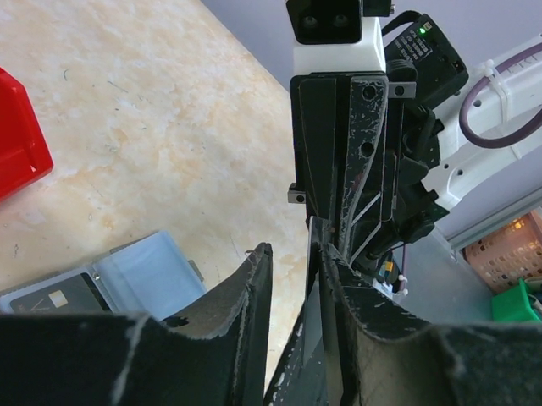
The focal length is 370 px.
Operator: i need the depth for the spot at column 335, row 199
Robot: 21.1 centimeters
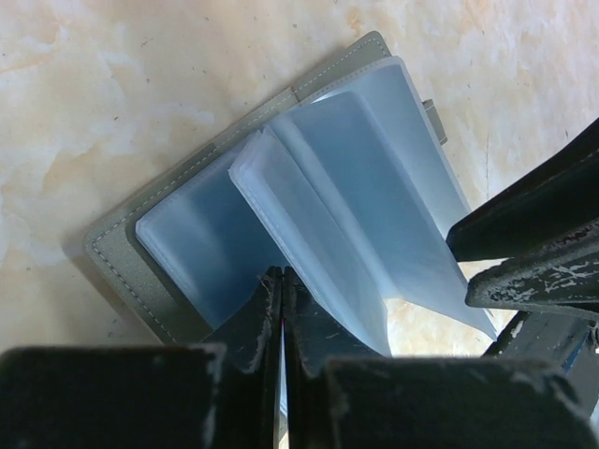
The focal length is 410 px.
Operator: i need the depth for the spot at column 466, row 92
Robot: 26.5 centimeters
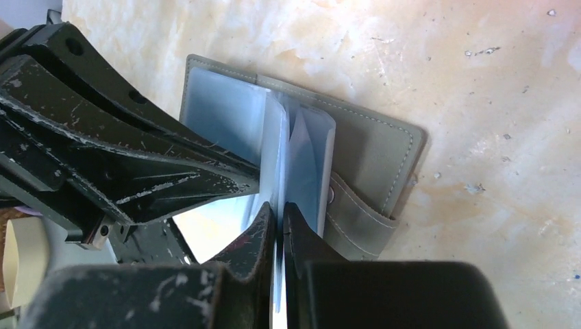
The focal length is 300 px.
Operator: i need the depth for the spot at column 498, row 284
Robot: 11.5 centimeters
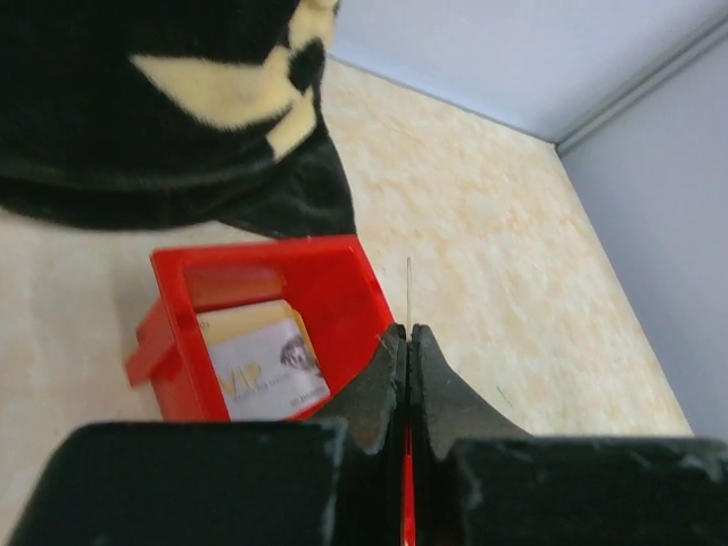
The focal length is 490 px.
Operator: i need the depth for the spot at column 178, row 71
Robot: 19.4 centimeters
